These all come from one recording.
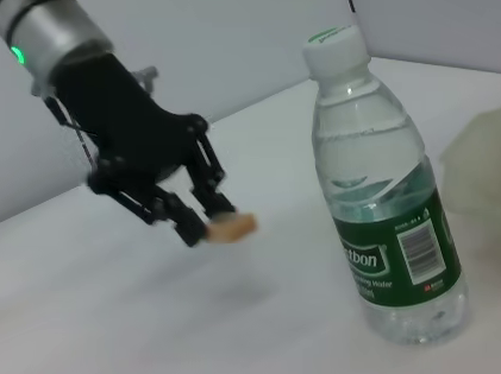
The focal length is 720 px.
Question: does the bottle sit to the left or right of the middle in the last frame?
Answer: Right.

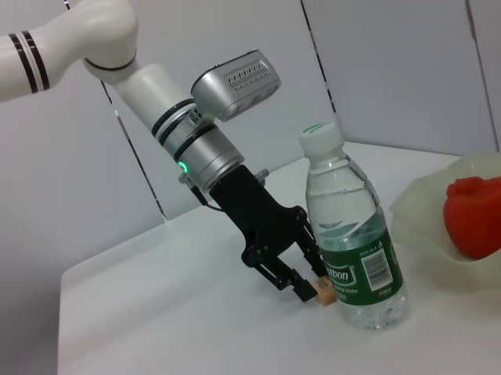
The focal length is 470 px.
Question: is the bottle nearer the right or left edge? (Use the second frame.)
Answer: Right.

